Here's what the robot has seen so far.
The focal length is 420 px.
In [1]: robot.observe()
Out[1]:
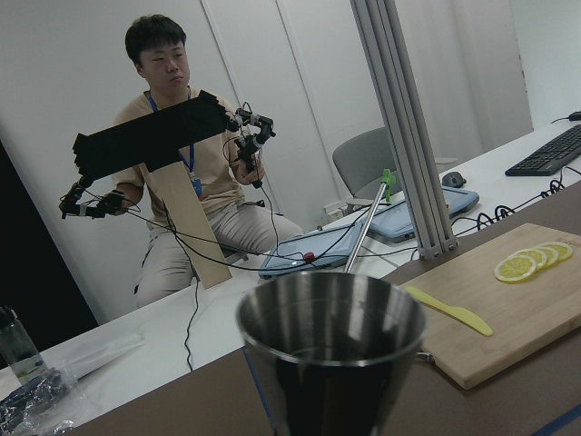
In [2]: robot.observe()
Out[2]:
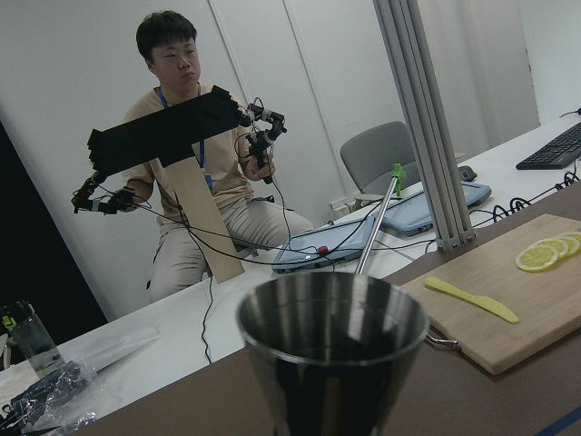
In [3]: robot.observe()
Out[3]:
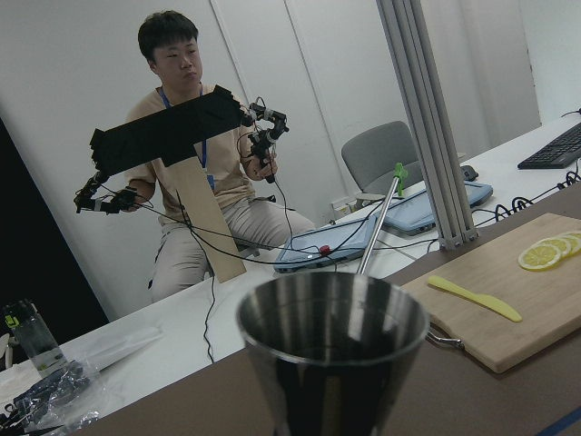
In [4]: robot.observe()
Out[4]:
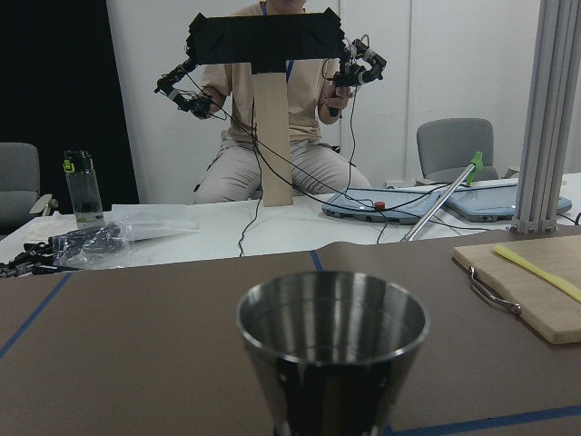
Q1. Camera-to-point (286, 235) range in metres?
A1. 1.08 metres

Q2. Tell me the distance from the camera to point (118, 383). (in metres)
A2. 0.43 metres

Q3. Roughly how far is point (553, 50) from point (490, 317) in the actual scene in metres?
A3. 0.41 metres

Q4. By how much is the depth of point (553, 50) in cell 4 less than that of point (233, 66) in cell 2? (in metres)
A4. 1.86 metres

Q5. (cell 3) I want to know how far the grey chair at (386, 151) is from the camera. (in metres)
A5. 2.23 metres

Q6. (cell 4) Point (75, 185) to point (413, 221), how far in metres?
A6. 0.87 metres

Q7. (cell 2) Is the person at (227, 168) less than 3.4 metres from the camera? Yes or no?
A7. yes

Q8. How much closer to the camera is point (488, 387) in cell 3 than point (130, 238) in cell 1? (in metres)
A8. 1.99 metres

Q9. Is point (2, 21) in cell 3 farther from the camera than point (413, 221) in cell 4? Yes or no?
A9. yes

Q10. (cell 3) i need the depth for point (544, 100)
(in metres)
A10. 2.34 metres

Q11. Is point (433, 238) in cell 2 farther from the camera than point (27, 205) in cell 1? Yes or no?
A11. no

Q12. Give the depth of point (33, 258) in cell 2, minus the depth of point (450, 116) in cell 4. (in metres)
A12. -0.48 metres

